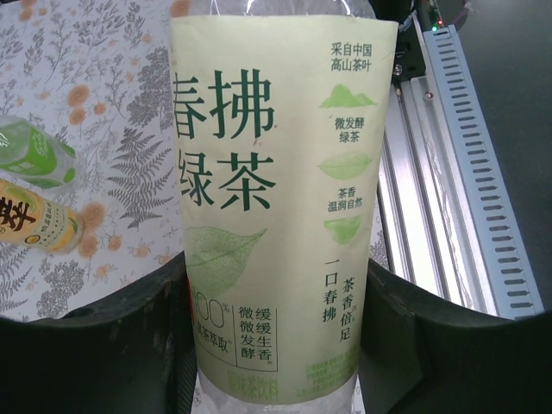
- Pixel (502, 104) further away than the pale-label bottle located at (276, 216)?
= Yes.
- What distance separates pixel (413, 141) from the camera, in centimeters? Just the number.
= 39.6
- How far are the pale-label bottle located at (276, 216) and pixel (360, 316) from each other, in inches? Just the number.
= 1.8
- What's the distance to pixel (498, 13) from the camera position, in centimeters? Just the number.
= 42.8
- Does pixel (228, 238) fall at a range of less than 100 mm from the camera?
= Yes.
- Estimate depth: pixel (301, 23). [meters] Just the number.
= 0.066
